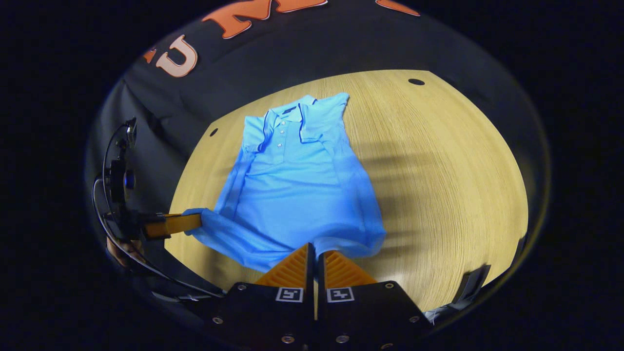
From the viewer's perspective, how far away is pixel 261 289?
2.49 inches

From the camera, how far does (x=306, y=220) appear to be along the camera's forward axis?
8.54 inches

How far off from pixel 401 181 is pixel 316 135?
0.177 m

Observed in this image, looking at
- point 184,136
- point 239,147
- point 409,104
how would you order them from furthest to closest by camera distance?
point 184,136 → point 239,147 → point 409,104

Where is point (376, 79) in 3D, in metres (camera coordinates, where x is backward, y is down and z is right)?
(-0.363, -0.355, 0.199)

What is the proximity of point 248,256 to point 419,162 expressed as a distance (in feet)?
1.004

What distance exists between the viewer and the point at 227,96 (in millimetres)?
518

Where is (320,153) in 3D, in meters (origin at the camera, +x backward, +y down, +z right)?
(-0.270, -0.052, 0.013)

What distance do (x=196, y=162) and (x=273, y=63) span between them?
50.3 cm

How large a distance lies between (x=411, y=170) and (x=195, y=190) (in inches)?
21.31

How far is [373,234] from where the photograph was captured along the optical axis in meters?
0.171

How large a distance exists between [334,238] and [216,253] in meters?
0.255

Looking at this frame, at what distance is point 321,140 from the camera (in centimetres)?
27.6

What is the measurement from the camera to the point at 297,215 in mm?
225

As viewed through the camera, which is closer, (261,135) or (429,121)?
(429,121)

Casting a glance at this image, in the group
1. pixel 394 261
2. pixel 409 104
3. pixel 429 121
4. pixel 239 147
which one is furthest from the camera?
pixel 239 147

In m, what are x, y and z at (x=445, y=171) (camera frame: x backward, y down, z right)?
(-0.175, -0.014, 0.203)

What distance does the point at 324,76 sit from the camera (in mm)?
455

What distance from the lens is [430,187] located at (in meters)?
0.177

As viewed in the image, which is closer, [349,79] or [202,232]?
[202,232]

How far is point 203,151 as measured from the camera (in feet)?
1.654

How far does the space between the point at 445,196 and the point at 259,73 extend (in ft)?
2.181

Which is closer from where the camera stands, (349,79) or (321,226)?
(321,226)
